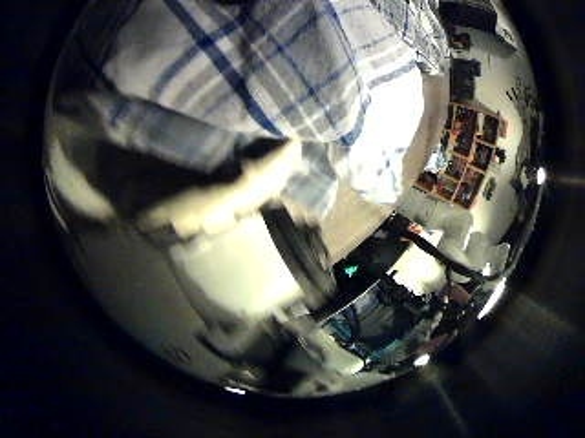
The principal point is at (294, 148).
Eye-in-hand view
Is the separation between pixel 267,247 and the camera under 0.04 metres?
No.

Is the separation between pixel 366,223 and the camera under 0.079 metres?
No.

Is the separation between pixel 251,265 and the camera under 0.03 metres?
No.

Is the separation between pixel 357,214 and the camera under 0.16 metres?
Yes.

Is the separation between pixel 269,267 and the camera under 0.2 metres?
Yes.

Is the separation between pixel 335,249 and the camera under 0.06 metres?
No.

